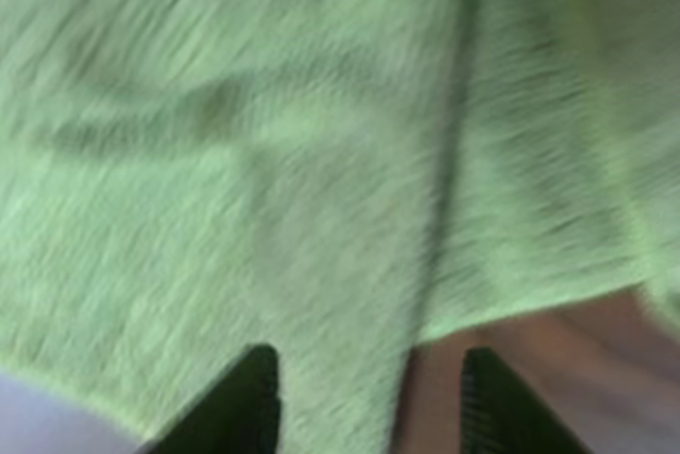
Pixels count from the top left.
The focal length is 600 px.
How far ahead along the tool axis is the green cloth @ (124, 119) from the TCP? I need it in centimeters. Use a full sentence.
Along the tool axis, the green cloth @ (124, 119) sits beyond the tool tip by 8.1 cm.
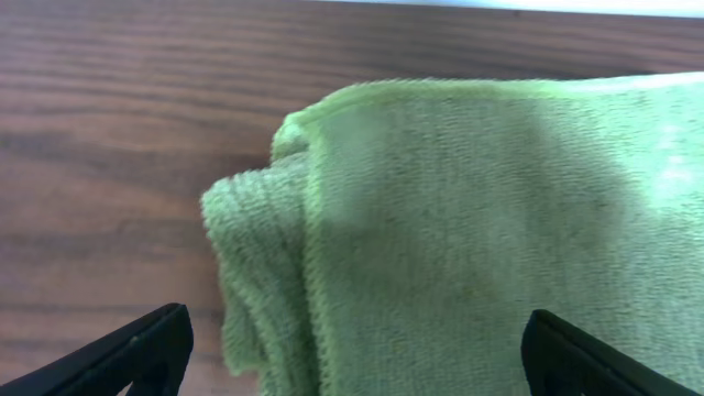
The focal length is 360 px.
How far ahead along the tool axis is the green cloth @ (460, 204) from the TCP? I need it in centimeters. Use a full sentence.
Along the tool axis, the green cloth @ (460, 204) sits beyond the tool tip by 3.7 cm.
